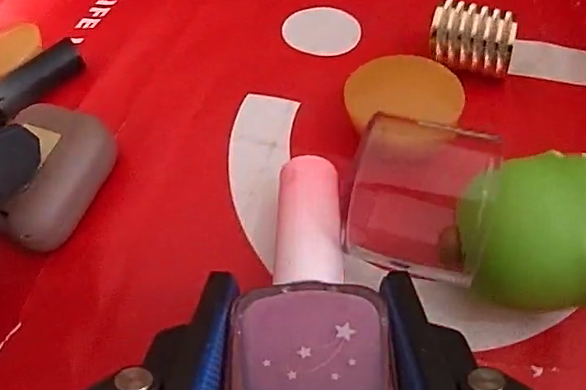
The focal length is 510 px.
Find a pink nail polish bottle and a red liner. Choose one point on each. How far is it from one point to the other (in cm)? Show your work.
Pink nail polish bottle: at (310, 358), depth ~ 9.5 cm
Red liner: at (183, 15), depth ~ 21.7 cm
Offset across the image ~ 11.9 cm
Depth offset = 21.7 - 9.5 = 12.2 cm
Distance = sqrt(offset across the image**2 + depth offset**2) = sqrt(11.9**2 + 12.2**2) = 17.0 cm
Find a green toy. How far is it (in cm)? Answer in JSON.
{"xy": [541, 230], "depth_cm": 9.8}
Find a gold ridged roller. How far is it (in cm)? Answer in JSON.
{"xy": [473, 43], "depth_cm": 16.4}
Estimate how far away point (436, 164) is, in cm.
11.8
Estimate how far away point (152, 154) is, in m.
0.167
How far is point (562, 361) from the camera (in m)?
0.112
